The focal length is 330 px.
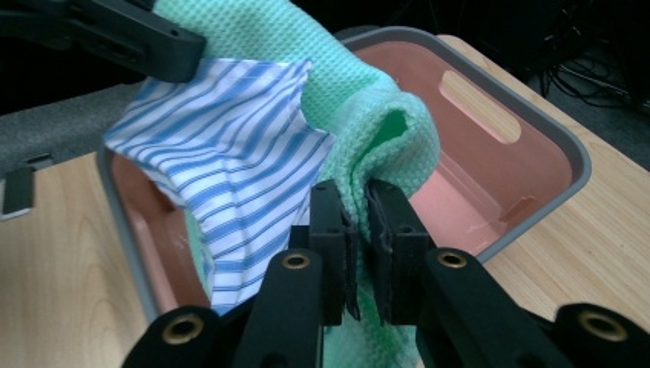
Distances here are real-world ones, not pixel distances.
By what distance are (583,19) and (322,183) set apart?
5.937 feet

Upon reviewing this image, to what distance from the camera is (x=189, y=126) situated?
0.453 ft

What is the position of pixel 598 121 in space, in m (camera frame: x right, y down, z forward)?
(1.131, -0.255, 1.364)

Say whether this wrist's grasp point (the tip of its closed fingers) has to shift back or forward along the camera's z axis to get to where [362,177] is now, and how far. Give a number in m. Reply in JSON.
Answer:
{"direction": "back", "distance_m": 0.017}

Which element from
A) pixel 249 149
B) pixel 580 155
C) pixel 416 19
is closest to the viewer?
pixel 249 149

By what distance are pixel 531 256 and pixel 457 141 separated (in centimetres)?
11.2

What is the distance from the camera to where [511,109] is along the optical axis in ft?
0.802

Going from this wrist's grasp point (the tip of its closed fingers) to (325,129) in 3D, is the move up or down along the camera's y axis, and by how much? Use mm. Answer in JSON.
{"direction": "up", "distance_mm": 27}

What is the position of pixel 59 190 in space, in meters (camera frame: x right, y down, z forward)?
(-0.228, 0.006, 0.284)

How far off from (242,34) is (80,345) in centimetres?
22.5

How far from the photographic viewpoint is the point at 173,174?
4.45 inches

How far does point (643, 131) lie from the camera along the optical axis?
1341mm

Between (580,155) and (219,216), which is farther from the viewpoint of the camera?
(580,155)

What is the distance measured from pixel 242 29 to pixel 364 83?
54 millimetres

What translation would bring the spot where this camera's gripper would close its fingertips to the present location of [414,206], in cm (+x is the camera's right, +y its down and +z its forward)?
(6.8, 1.3, 17.1)

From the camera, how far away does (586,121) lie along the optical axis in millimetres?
1359

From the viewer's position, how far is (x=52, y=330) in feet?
0.726

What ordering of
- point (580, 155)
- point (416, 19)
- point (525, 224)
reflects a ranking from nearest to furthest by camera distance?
1. point (525, 224)
2. point (580, 155)
3. point (416, 19)

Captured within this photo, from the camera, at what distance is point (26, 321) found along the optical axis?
0.224 metres

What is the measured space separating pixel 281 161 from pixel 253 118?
0.078ft

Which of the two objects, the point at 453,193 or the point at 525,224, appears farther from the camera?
the point at 453,193

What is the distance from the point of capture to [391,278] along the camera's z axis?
73mm

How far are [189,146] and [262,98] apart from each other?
0.037 metres

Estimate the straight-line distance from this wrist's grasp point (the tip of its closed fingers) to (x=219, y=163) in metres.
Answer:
0.051

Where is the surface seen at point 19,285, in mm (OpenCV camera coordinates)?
(-218, 73, 237)

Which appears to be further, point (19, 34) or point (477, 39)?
point (477, 39)

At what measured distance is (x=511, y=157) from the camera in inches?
10.24
